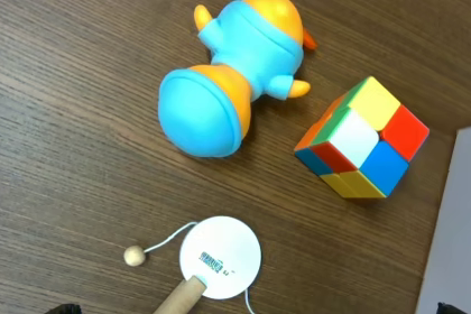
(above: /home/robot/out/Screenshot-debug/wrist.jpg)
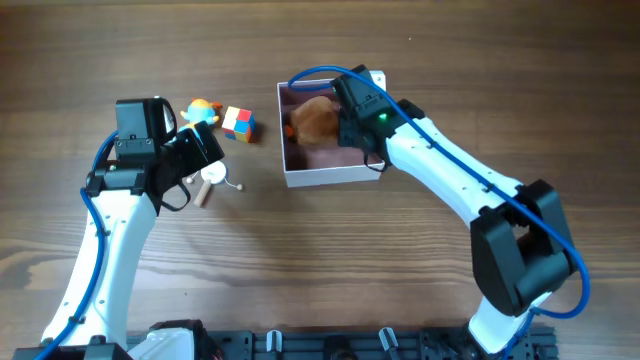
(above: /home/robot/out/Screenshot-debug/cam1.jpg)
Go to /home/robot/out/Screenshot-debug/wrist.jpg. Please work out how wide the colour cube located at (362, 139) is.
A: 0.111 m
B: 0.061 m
B
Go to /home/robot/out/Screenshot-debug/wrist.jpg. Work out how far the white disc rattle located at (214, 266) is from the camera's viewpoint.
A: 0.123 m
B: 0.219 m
B
